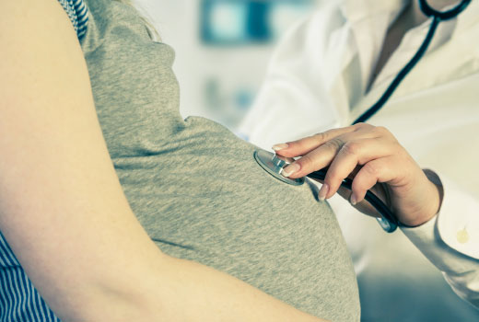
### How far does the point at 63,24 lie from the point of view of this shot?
0.420 metres

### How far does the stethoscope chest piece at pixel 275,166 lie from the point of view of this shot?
0.531 metres

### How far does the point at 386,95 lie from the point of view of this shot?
0.773 metres

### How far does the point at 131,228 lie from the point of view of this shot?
0.420 metres

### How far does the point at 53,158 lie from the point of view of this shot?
0.397 metres

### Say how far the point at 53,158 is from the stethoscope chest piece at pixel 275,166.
0.197 metres

